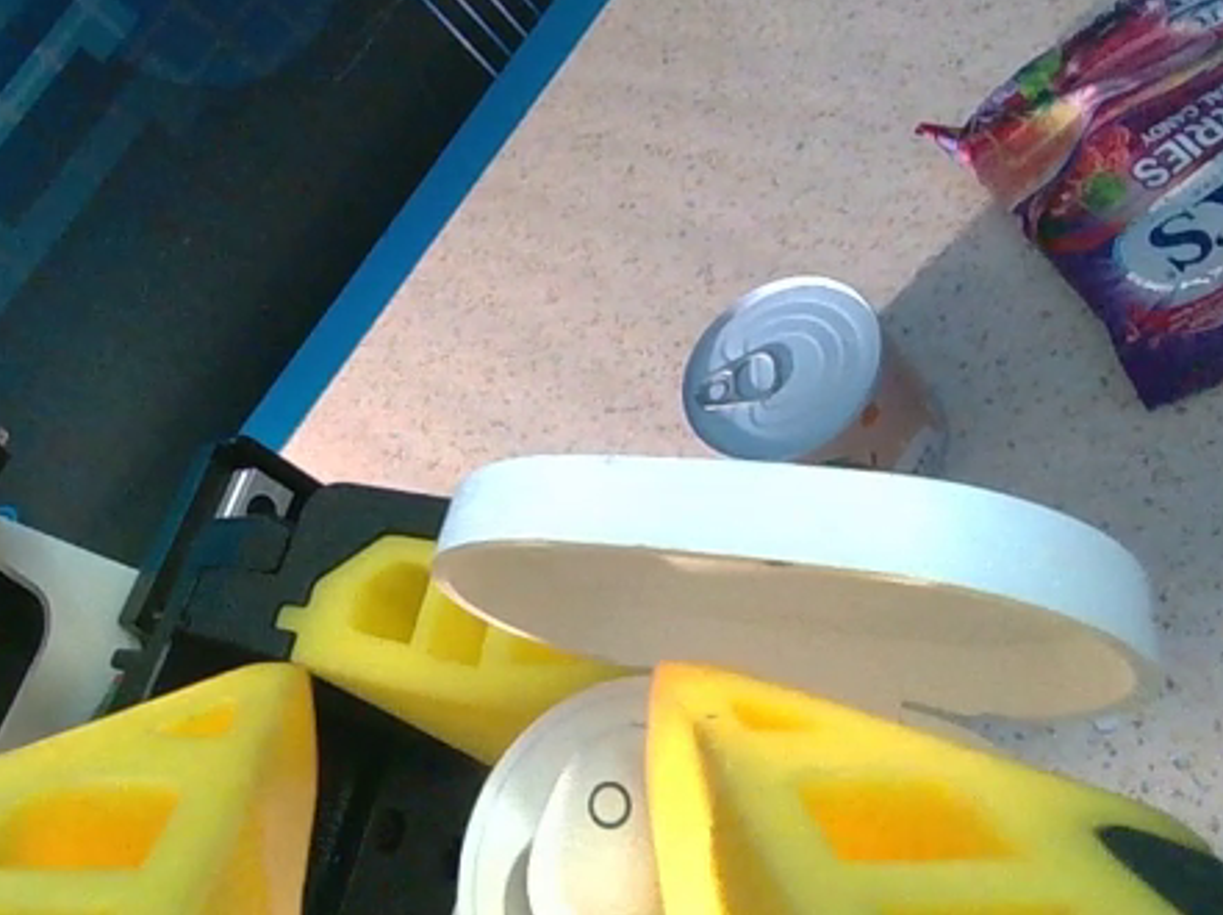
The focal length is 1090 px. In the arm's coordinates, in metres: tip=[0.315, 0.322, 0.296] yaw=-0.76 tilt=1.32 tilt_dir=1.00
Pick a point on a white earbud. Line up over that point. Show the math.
White earbud: at (592, 860)
Where the gripper would land: (608, 793)
Error right in the picture ≈ -0.003 m
Error up in the picture ≈ -0.006 m
Picture right, in the arm's axes = (cos(yaw), sin(yaw)) = (cos(-0.76), sin(-0.76)) = (0.725, -0.689)
Picture up, in the arm's axes = (-sin(yaw), cos(yaw)) = (0.689, 0.725)
Move = error right × picture right + error up × picture up = -0.003 × (0.725, -0.689) + (-0.006) × (0.689, 0.725) = (-0.006, -0.002) m
Target = tip + move = (0.315, 0.322) + (-0.006, -0.002) = (0.309, 0.320) m
Distance to move = √((-0.006)² + (-0.002)²) = 0.006 m
Lined up already (within 0.02 m)? 0.006 < 0.02, so yes
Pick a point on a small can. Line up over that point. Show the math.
Small can: at (797, 375)
Where the gripper would land: (608, 793)
Error right in the picture ≈ -0.026 m, ignoring height (the point only appears right of the landing spot because of the viewpoint)
Error up in the picture ≈ 0.211 m
Picture right, in the arm's axes = (cos(yaw), sin(yaw)) = (cos(-0.76), sin(-0.76)) = (0.725, -0.689)
Picture up, in the arm's axes = (-sin(yaw), cos(yaw)) = (0.689, 0.725)
Move = error right × picture right + error up × picture up = -0.026 × (0.725, -0.689) + 0.211 × (0.689, 0.725) = (0.127, 0.171) m
Target = tip + move = (0.315, 0.322) + (0.127, 0.171) = (0.442, 0.493) m
Distance to move = √(0.127² + 0.171²) = 0.213 m
Lined up already (within 0.02 m)? 0.213 ≥ 0.02, so no
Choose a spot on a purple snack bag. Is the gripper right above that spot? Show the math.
Purple snack bag: at (1166, 151)
Where the gripper would land: (608, 793)
Error right in the picture ≈ 0.108 m
Error up in the picture ≈ 0.250 m
Picture right, in the arm's axes = (cos(yaw), sin(yaw)) = (cos(-0.76), sin(-0.76)) = (0.725, -0.689)
Picture up, in the arm's axes = (-sin(yaw), cos(yaw)) = (0.689, 0.725)
Move = error right × picture right + error up × picture up = 0.108 × (0.725, -0.689) + 0.250 × (0.689, 0.725) = (0.251, 0.107) m
Target = tip + move = (0.315, 0.322) + (0.251, 0.107) = (0.566, 0.429) m
Distance to move = √(0.251² + 0.107²) = 0.273 m
Lined up (within 0.02 m)? 0.273 ≥ 0.02, so no
